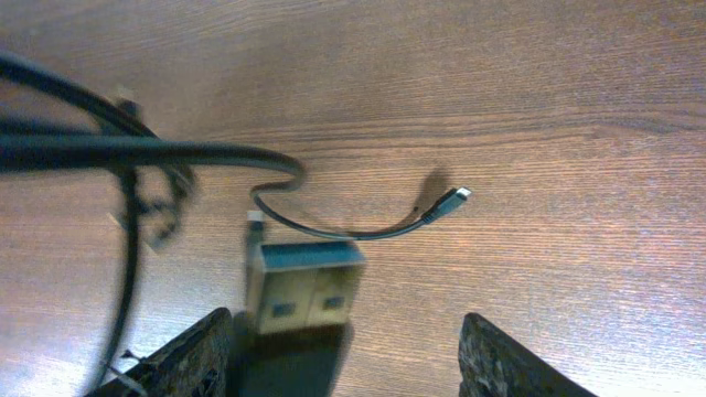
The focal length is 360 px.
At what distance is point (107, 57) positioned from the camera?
50.8 centimetres

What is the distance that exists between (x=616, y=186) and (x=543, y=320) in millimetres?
114

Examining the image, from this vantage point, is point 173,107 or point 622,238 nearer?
point 622,238

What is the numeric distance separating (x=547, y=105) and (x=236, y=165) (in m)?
0.304

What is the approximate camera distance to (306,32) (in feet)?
1.290

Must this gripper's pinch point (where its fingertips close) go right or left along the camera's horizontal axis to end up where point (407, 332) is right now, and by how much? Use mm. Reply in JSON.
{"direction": "right", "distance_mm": 48}

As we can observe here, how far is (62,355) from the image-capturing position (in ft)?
1.397

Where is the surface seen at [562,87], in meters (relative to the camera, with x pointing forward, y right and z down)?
(0.291, 0.174, -0.090)

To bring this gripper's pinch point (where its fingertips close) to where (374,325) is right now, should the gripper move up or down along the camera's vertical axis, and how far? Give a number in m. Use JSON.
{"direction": "down", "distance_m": 0.075}

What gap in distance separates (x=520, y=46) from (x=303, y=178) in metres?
0.229

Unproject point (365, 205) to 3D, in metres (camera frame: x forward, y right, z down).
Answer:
(0.330, 0.014, 0.007)

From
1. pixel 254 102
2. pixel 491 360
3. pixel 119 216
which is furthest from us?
pixel 119 216

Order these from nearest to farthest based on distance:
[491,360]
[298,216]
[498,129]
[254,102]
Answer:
1. [491,360]
2. [498,129]
3. [298,216]
4. [254,102]

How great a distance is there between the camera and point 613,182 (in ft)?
0.873

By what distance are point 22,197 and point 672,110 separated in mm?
756

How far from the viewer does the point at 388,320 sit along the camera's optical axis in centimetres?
30.3

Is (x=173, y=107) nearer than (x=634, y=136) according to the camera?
No

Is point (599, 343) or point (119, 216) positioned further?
point (119, 216)

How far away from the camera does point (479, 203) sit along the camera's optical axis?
296 millimetres

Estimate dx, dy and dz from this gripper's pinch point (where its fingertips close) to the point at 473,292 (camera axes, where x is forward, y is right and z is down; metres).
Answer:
(0.190, 0.099, 0.041)

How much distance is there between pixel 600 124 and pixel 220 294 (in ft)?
1.229

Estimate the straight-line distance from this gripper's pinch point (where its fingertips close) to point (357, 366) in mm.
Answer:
237

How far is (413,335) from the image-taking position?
0.294m

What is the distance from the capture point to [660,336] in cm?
24.0

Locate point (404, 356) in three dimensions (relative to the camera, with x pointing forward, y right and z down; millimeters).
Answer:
(294, 45, 131)

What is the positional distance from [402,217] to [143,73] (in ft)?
1.318

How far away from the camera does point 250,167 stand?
383mm
